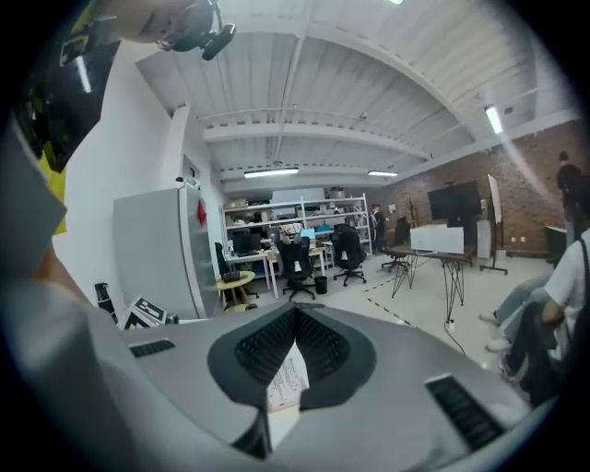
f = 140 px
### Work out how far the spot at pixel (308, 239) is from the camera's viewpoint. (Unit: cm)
216.0 centimetres.

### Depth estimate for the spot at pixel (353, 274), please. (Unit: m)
2.724 metres.

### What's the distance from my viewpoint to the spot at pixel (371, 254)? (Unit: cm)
405.0 centimetres.

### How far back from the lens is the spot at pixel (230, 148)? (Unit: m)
2.464 metres.

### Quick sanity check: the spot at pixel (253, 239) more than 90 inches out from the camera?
Yes.

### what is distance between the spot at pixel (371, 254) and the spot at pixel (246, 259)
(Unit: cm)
365.7 centimetres.

